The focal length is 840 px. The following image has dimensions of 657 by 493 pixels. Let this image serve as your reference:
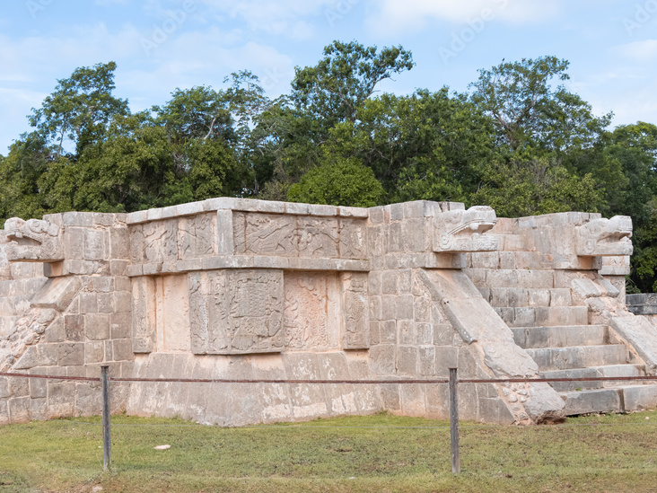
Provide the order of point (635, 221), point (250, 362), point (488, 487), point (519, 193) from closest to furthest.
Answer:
point (488, 487) < point (250, 362) < point (519, 193) < point (635, 221)

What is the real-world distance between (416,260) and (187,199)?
48.7 feet

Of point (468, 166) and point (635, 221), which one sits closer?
point (468, 166)

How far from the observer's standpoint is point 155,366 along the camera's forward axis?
9990mm

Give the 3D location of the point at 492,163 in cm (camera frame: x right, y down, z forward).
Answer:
(501, -253, 2615)

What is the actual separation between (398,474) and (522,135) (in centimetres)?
2586

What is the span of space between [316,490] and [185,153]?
1997 cm

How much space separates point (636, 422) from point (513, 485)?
3204 mm

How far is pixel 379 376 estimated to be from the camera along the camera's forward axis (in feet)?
33.3

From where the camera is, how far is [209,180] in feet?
80.3

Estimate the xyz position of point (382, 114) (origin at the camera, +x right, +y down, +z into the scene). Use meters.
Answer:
(1.61, -3.92, 25.17)

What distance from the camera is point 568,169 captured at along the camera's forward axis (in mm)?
30006

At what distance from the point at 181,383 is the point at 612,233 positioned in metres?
5.75

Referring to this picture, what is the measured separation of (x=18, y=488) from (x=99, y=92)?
21.7 meters

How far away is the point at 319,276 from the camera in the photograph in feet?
33.4

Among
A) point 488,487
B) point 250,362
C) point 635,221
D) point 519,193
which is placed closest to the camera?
point 488,487

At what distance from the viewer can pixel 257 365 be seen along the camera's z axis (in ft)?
30.5

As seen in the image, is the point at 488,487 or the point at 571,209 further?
the point at 571,209

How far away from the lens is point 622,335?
1075 centimetres

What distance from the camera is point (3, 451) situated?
777 centimetres

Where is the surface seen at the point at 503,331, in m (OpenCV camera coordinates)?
(1.92, 0.93, 9.35)

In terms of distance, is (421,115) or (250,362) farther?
(421,115)

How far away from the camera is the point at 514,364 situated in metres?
8.94
